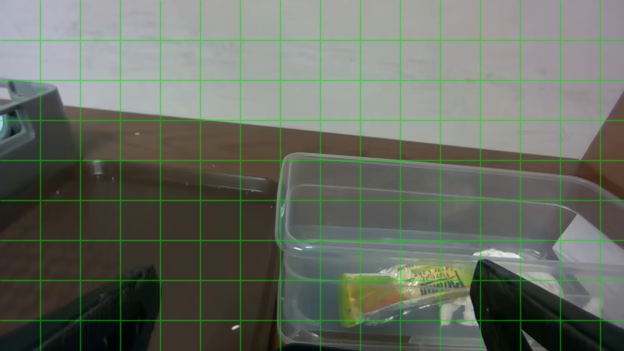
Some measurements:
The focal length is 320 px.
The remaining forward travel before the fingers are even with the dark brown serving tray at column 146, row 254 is 17 cm.
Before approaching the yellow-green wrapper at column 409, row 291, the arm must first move 9 cm to the right and 13 cm down.
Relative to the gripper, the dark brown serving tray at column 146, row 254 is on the left.
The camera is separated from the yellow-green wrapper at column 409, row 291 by 27 cm.
